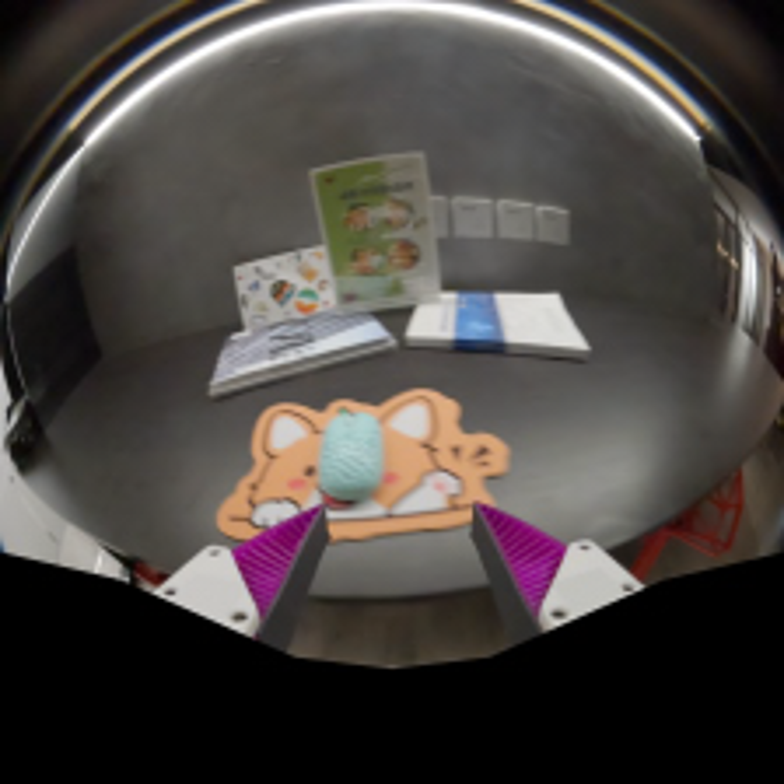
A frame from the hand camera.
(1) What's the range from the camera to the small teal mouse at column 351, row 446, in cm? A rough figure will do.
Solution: 26 cm
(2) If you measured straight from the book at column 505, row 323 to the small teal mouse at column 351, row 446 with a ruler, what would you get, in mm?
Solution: 365 mm
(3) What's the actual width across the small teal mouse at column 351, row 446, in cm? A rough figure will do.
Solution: 5 cm
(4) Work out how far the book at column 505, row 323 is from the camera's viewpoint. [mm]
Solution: 493 mm
